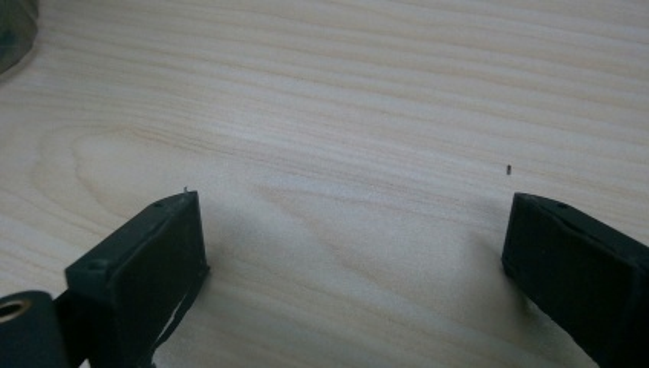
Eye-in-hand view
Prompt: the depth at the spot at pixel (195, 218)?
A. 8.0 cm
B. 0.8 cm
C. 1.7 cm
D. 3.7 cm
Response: A

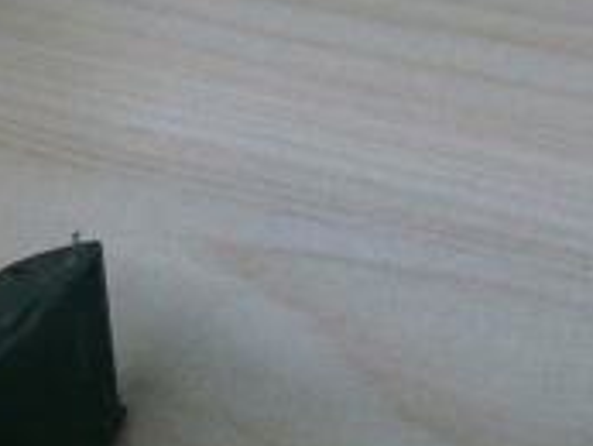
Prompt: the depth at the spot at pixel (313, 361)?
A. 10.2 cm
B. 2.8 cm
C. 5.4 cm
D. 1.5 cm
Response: A

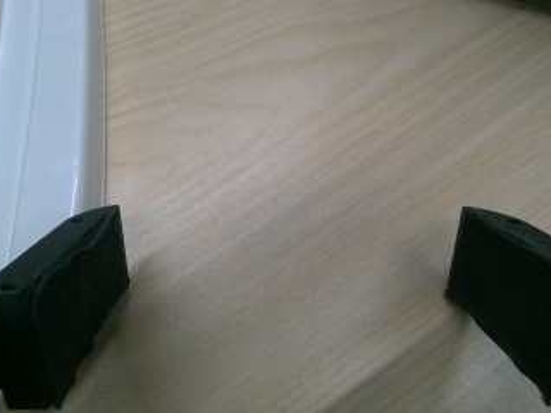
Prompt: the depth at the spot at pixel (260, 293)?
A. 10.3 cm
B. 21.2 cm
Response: A

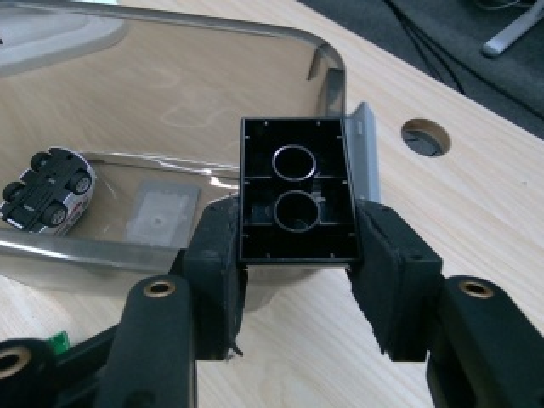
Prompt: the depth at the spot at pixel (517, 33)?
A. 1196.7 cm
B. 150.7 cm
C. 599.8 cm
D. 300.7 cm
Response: B

